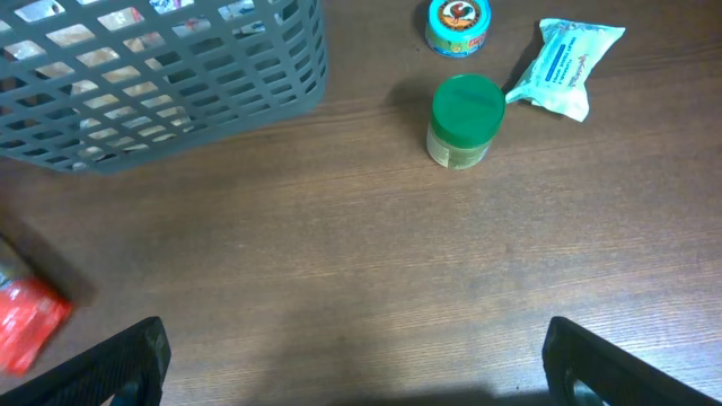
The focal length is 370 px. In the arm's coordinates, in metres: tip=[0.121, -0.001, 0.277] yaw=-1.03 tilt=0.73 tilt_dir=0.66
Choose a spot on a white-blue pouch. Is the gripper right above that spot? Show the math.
White-blue pouch: pixel (578, 41)
Spot straight below the gripper: (389, 318)
Error right in the image ≈ 0.214 m
Error up in the image ≈ 0.290 m
Image right, in the arm's axes = (cos(yaw), sin(yaw)) = (cos(-1.03), sin(-1.03)) = (0.515, -0.857)
Image up, in the arm's axes = (-sin(yaw), cos(yaw)) = (0.857, 0.515)
Move = error right × image right + error up × image up = 0.214 × (0.515, -0.857) + 0.290 × (0.857, 0.515) = (0.359, -0.034) m
Target = tip + move = (0.121, -0.001) + (0.359, -0.034) = (0.480, -0.035) m
Length of the move = √(0.359² + (-0.034)²) = 0.361 m
Lined up (within 0.02 m)? 0.361 ≥ 0.02, so no
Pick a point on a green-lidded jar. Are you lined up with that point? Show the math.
Green-lidded jar: pixel (469, 105)
Spot straight below the gripper: (389, 318)
Error right in the image ≈ 0.081 m
Error up in the image ≈ 0.188 m
Image right, in the arm's axes = (cos(yaw), sin(yaw)) = (cos(-1.03), sin(-1.03)) = (0.515, -0.857)
Image up, in the arm's axes = (-sin(yaw), cos(yaw)) = (0.857, 0.515)
Move = error right × image right + error up × image up = 0.081 × (0.515, -0.857) + 0.188 × (0.857, 0.515) = (0.203, 0.027) m
Target = tip + move = (0.121, -0.001) + (0.203, 0.027) = (0.324, 0.026) m
Length of the move = √(0.203² + 0.027²) = 0.205 m
Lined up (within 0.02 m)? 0.205 ≥ 0.02, so no
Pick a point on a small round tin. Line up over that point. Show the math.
Small round tin: pixel (459, 17)
Spot straight below the gripper: (389, 318)
Error right in the image ≈ 0.091 m
Error up in the image ≈ 0.336 m
Image right, in the arm's axes = (cos(yaw), sin(yaw)) = (cos(-1.03), sin(-1.03)) = (0.515, -0.857)
Image up, in the arm's axes = (-sin(yaw), cos(yaw)) = (0.857, 0.515)
Move = error right × image right + error up × image up = 0.091 × (0.515, -0.857) + 0.336 × (0.857, 0.515) = (0.335, 0.095) m
Target = tip + move = (0.121, -0.001) + (0.335, 0.095) = (0.456, 0.094) m
Length of the move = √(0.335² + 0.095²) = 0.348 m
Lined up before moving (within 0.02 m)? 0.348 ≥ 0.02, so no
